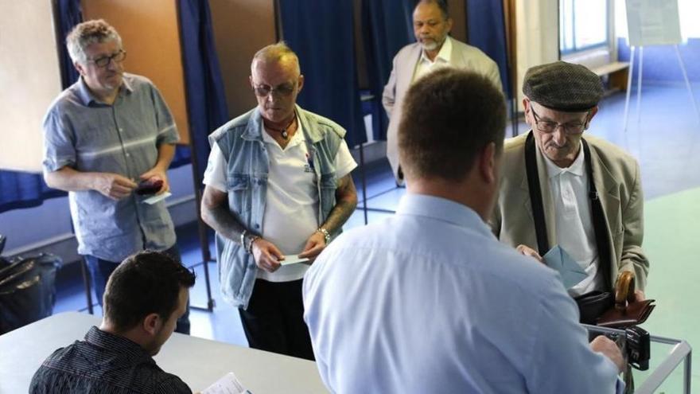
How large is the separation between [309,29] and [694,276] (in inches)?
101

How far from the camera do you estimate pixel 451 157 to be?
116 cm

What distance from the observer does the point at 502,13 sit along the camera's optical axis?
5.66m

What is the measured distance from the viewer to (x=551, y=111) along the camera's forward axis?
1989 millimetres

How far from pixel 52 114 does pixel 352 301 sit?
219 centimetres

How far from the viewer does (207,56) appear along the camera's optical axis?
14.6 ft

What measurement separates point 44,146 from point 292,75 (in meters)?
1.10

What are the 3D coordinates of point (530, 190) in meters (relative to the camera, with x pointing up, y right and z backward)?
(0.02, 0.45, -2.08)

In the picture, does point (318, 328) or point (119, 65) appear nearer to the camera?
point (318, 328)

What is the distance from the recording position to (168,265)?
1.94 m

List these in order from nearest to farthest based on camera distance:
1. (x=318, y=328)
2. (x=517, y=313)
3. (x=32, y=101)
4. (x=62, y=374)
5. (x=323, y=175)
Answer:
1. (x=517, y=313)
2. (x=318, y=328)
3. (x=62, y=374)
4. (x=323, y=175)
5. (x=32, y=101)

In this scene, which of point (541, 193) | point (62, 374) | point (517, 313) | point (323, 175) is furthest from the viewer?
point (323, 175)

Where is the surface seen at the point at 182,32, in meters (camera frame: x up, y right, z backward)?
(0.81, -0.82, -4.05)

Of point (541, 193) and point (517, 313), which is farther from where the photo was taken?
point (541, 193)

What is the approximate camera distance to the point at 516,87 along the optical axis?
586cm

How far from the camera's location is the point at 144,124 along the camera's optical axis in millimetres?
3234

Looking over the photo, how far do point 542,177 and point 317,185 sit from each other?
87cm

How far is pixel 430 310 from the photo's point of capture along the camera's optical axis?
1144 millimetres

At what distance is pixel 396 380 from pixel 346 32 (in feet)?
14.0

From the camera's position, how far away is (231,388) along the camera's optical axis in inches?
83.5

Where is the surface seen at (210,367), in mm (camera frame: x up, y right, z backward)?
(-479, -393, -2322)

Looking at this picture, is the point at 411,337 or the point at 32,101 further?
the point at 32,101

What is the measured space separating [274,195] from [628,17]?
22.0 ft
